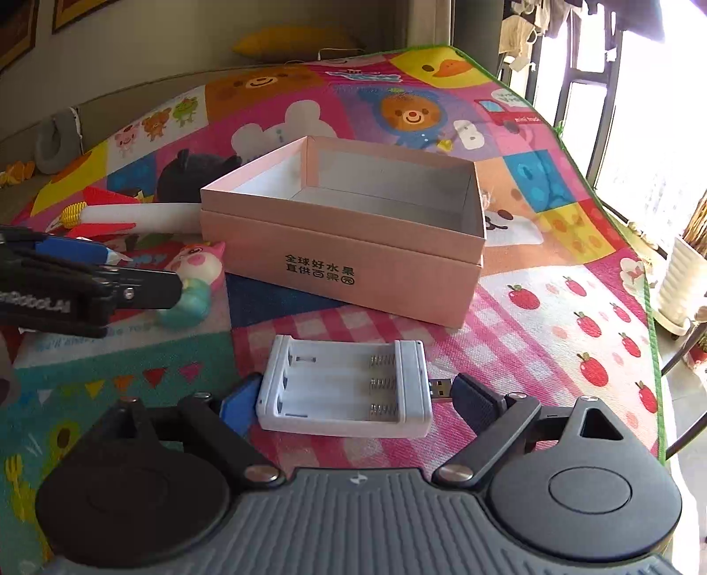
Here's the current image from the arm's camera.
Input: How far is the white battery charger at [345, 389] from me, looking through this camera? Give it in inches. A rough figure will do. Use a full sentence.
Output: The camera is separated from the white battery charger at [345, 389] by 5 inches.
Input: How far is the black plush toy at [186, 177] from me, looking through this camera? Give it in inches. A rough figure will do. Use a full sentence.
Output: The camera is separated from the black plush toy at [186, 177] by 11 inches.
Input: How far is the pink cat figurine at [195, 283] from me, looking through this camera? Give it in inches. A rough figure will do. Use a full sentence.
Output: The camera is separated from the pink cat figurine at [195, 283] by 7 inches.
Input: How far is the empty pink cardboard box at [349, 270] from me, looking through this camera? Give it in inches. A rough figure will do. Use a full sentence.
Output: The camera is separated from the empty pink cardboard box at [349, 270] by 8 inches.
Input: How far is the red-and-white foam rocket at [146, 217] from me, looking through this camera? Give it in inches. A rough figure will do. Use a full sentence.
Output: The camera is separated from the red-and-white foam rocket at [146, 217] by 10 inches.
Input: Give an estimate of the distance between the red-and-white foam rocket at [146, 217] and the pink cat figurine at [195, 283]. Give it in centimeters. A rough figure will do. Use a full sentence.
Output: The actual distance between the red-and-white foam rocket at [146, 217] and the pink cat figurine at [195, 283] is close to 13 centimeters.
